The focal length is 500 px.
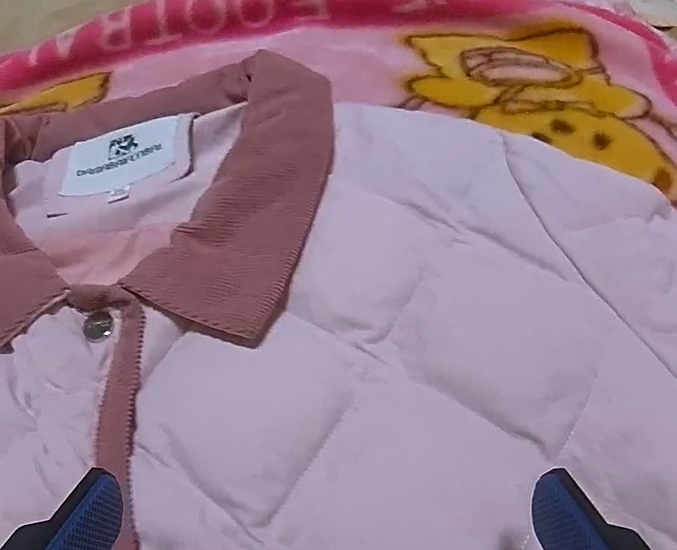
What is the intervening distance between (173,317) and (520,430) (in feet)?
0.439

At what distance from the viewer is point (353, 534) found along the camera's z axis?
13.6 centimetres

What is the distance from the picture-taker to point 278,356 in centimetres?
17.5

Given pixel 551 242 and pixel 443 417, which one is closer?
pixel 443 417

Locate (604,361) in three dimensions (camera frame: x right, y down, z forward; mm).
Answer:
(97, 29, 163)

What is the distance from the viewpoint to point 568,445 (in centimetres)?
14.7

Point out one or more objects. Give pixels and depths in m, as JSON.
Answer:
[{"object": "dusty-rose corduroy collar", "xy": [243, 186], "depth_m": 0.214}, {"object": "pale pink quilted jacket", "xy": [325, 323], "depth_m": 0.182}]

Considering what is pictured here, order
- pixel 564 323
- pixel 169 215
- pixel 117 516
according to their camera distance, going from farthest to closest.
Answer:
pixel 169 215 → pixel 564 323 → pixel 117 516

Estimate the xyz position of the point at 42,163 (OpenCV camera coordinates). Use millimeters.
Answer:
(-178, -73, 264)

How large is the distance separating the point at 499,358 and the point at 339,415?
60 millimetres

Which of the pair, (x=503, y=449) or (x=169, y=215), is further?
(x=169, y=215)

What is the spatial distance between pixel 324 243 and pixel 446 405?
82mm

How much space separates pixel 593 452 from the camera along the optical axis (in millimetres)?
144

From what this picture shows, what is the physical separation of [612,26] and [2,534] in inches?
21.06

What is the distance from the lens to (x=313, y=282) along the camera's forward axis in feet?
0.633

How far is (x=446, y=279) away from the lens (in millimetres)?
190

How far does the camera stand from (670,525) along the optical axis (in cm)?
12.3

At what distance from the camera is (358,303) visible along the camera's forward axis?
0.186m
